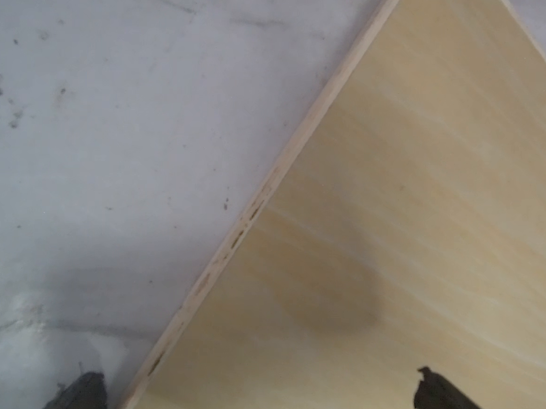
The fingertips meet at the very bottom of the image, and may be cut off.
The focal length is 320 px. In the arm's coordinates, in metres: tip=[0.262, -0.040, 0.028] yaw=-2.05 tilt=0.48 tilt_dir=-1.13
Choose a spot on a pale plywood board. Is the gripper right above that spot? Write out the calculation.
Pale plywood board: at (459, 239)
Where the gripper would land: (255, 365)
Error right in the image ~ 0.082 m
Error up in the image ~ 0.037 m
Image right, in the arm's axes = (cos(yaw), sin(yaw)) = (cos(-2.05), sin(-2.05)) = (-0.461, -0.887)
Image up, in the arm's axes = (-sin(yaw), cos(yaw)) = (0.887, -0.461)
Move = error right * image right + error up * image up = 0.082 * (-0.461, -0.887) + 0.037 * (0.887, -0.461) = (-0.005, -0.090) m
Goal = tip + move = (0.262, -0.040) + (-0.005, -0.090) = (0.257, -0.130) m
Distance to move = sqrt((-0.005)**2 + (-0.090)**2) = 0.090 m
Lined up (within 0.02 m)? 0.090 >= 0.02, so no
